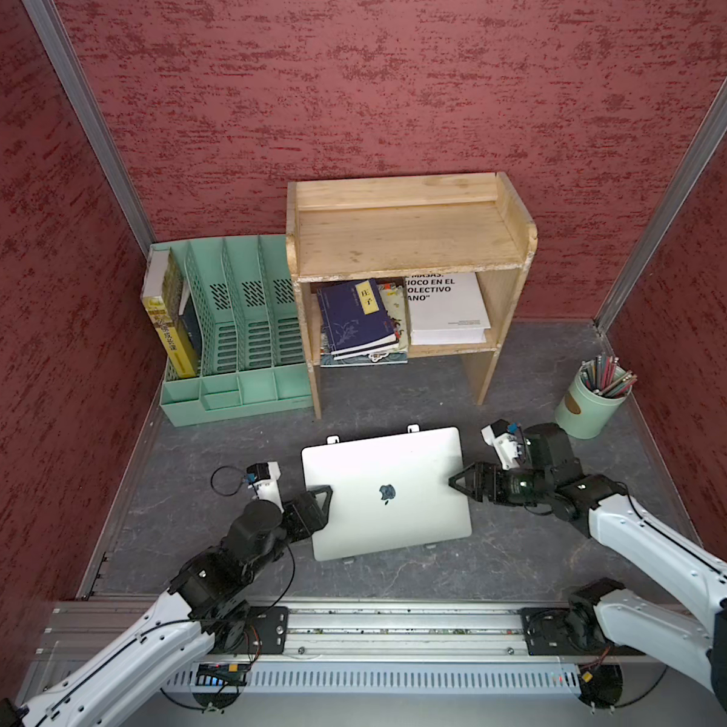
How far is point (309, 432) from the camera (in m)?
1.007
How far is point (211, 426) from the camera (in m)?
1.011
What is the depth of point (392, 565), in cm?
82.8
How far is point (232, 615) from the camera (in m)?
0.648
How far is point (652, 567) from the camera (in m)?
0.518
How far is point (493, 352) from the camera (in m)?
0.906
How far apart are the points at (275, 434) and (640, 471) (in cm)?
81.2
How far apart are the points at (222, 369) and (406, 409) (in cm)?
48.2
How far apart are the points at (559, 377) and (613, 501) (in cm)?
56.1
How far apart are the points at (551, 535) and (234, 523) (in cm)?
61.3
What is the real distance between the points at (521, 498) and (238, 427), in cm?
63.4
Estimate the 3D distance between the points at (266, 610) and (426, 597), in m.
0.285
